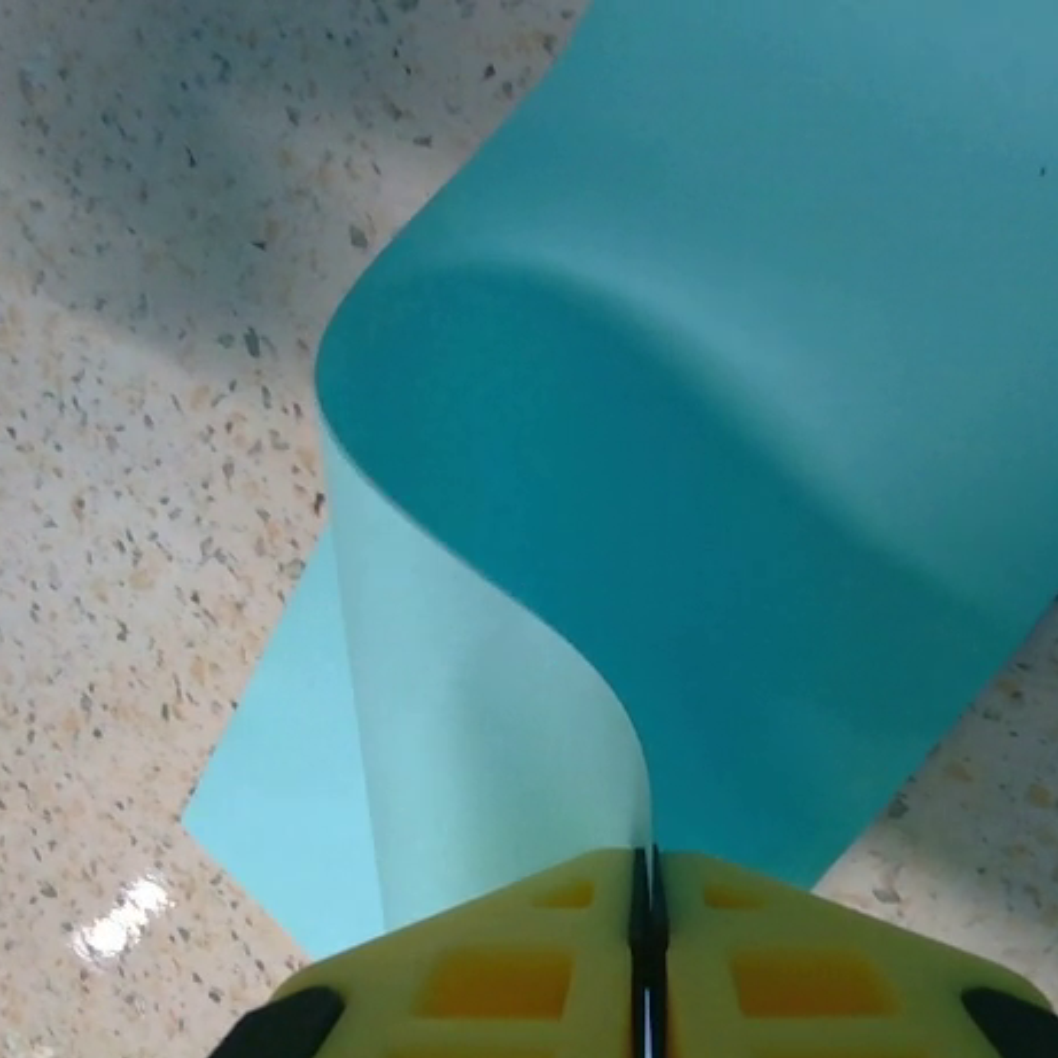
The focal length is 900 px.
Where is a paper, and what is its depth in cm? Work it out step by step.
Location: (740, 402)
Edges: (464, 170), (1024, 635)
Span in the image = sqrt((1024 - 464)**2 + (635 - 170)**2) = 728 px
Physical span ~ 10.0 cm
Distance = focal length * physical span / span in the image = 900 * 10.0 / 728 = 12.4 cm
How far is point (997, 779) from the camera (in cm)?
11.0
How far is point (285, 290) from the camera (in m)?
0.146
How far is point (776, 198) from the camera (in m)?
0.115
